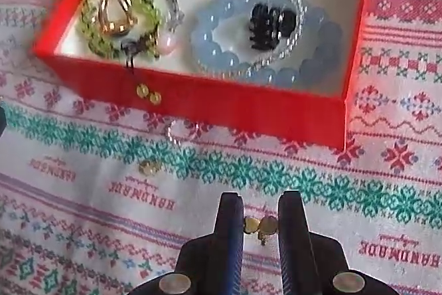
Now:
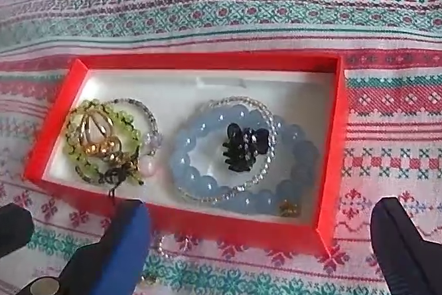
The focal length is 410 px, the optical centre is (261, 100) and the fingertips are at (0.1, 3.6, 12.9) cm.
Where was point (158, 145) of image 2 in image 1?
[178, 23]
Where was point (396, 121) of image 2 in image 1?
[414, 28]
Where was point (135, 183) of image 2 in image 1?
[151, 58]
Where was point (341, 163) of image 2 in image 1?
[359, 61]
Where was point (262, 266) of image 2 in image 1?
[275, 154]
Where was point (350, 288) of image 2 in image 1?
[363, 182]
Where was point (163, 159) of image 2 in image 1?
[183, 36]
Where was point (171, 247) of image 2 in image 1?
[180, 134]
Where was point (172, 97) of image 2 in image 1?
out of view
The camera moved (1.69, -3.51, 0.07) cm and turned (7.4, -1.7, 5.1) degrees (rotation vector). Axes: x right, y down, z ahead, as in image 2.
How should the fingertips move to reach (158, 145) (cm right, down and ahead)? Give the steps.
In image 1: (178, 23)
Lens distortion: small
Without the rotation = (178, 23) rotated by (-7.4, 1.7, -5.1) degrees = (188, 84)
Disparity in y = 84 − 145 = -61 px
Pixels from centre = 84 − 100 = -16 px
Depth = (focal length × move down − pixels from centre × move ahead) / disparity = (410 × (-3.51) − (-16) × 0.07) / (-61) = (-1439.1 − (-1.12)) / (-61) = -1437.98 / (-61) = 23.6 cm
Right of the camera ≈ -6.1 cm
Down from the camera ≈ 2.7 cm
Offset = (right, down, depth) − fingertips = (-6.1, 2.7, 23.6) − (0.1, 3.6, 12.9) = (-6.2, -0.9, 10.7) cm
Would the fingertips close on that exact spot? no
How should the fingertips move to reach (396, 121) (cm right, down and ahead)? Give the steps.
In image 1: (414, 28)
Lens distortion: too large to triangulate
Depth by eye ≈ 23.7 cm
Right of the camera ≈ 8.1 cm
Down from the camera ≈ 1.3 cm
Offset = (right, down, depth) − fingertips = (8.1, 1.3, 23.7) − (0.1, 3.6, 12.9) = (8.0, -2.3, 10.8) cm
Would the fingertips close on that exact spot? no
